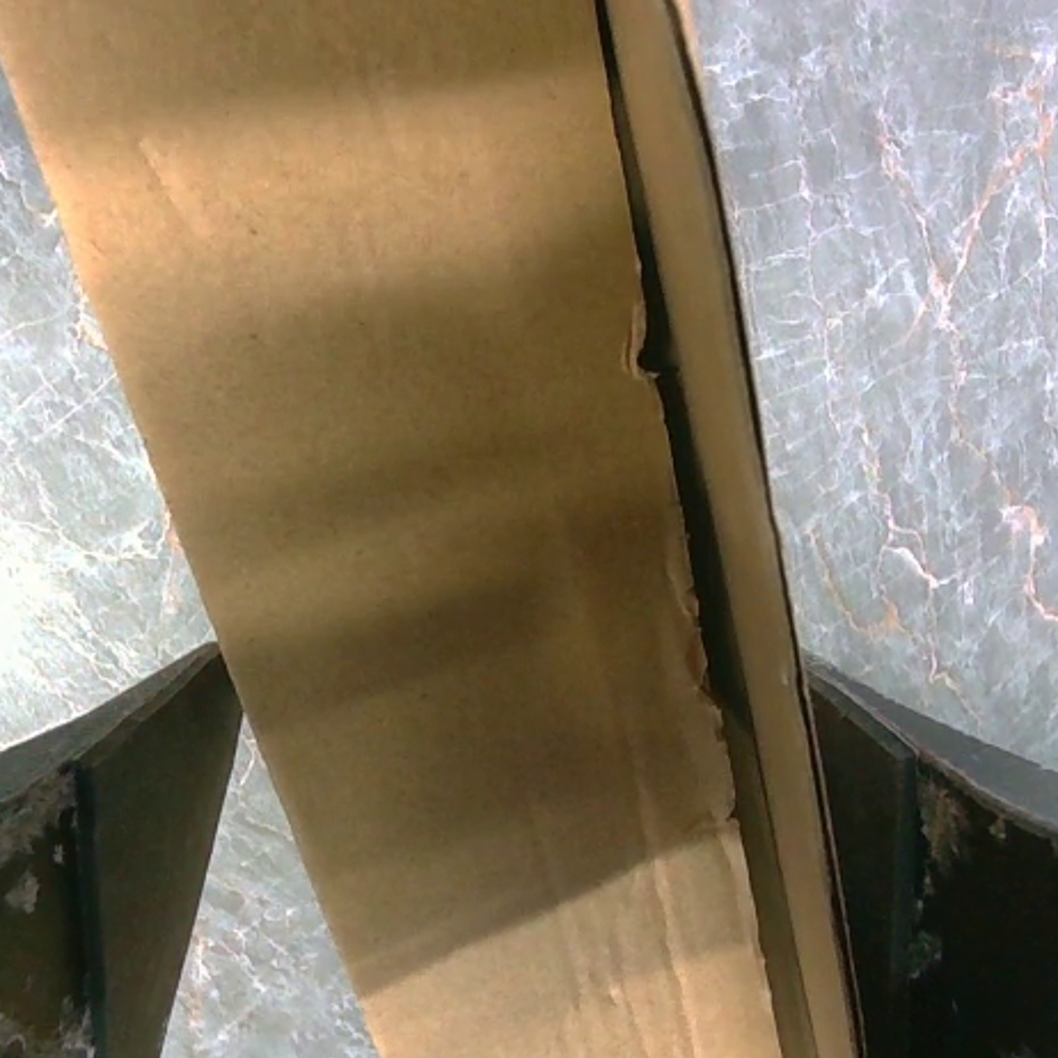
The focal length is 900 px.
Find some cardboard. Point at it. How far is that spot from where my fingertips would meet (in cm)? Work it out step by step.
Where the fingertips would meet: pixel (493, 660), depth ≈ 14.9 cm
Cardboard: pixel (344, 216), depth ≈ 8.8 cm
Forward = object depth − fingertip depth = 8.8 − 14.9 = -6.1 cm
Right of the fingertips ≈ -1.4 cm
Down from the fingertips ≈ -5.1 cm
Distance = √(forward² + right² + down²) = √((-6.1)² + (-1.4)² + (-5.1)²) = 8.1 cm
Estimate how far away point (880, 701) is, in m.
0.11
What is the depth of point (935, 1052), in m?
0.09
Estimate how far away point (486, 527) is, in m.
0.10
